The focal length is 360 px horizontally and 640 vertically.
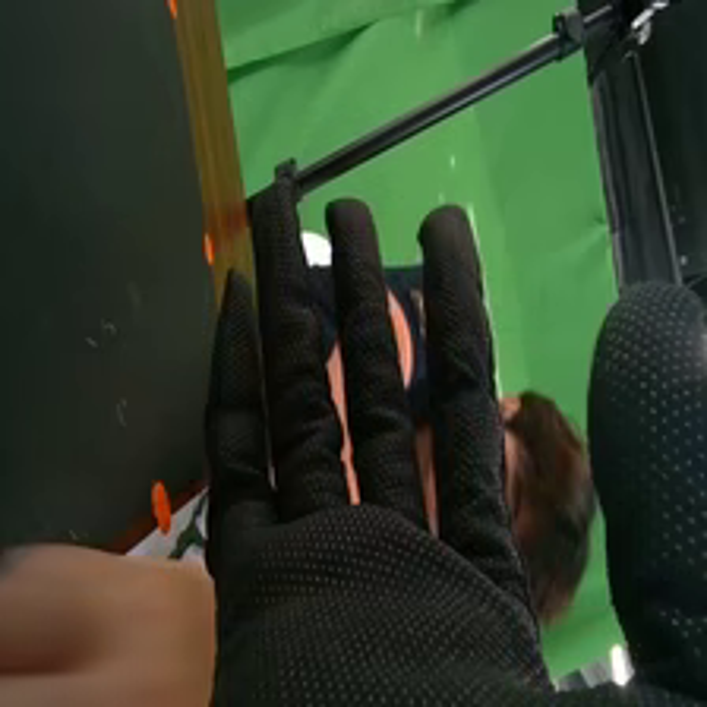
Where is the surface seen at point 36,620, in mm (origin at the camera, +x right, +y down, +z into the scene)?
(-132, 62, 146)

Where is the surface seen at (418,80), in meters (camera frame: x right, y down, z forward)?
(0.230, -0.572, 1.337)

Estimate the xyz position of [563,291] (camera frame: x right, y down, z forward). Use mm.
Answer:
(793, -128, 1363)

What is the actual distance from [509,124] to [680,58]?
1830 millimetres

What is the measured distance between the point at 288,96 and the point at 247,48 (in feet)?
0.595

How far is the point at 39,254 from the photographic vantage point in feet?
0.581

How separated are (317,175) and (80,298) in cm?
34.4

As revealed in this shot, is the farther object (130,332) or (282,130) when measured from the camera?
(282,130)

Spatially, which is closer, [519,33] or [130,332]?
[130,332]

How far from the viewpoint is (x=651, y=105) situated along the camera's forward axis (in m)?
2.451

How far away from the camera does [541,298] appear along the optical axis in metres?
1.370

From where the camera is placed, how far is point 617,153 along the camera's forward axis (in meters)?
2.612

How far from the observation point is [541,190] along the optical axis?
138.2 centimetres

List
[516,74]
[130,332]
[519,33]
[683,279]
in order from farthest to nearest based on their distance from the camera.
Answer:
[683,279]
[519,33]
[516,74]
[130,332]

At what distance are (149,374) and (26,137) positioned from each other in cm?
9.8

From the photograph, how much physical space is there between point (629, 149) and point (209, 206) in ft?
10.234

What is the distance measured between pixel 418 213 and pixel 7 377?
4.462ft

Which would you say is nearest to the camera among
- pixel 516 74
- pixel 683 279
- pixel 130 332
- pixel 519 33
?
pixel 130 332

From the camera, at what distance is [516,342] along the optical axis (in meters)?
1.371

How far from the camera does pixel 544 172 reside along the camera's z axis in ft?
4.536

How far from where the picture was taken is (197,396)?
29.7cm

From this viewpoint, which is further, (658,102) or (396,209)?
(658,102)

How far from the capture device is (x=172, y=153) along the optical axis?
31.6cm
